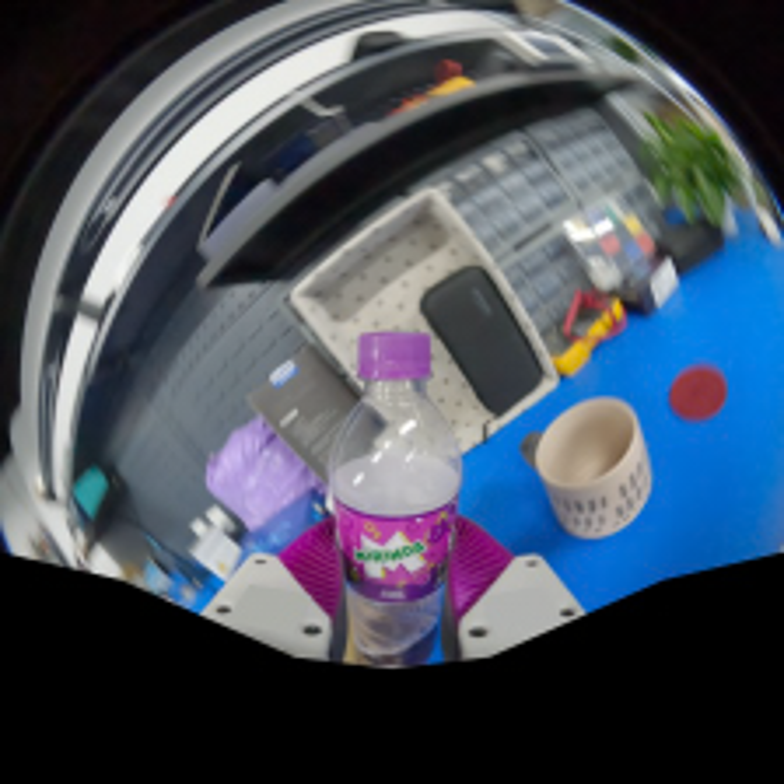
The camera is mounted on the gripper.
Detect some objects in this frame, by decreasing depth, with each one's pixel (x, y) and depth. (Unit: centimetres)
- purple plastic bag: [253, 474]; 49.2 cm
- dark gray box: [306, 400]; 46.8 cm
- white plastic basket: [372, 281]; 45.2 cm
- black rectangular case: [470, 316]; 39.4 cm
- red and yellow tool: [614, 320]; 39.3 cm
- beige mug: [593, 463]; 24.8 cm

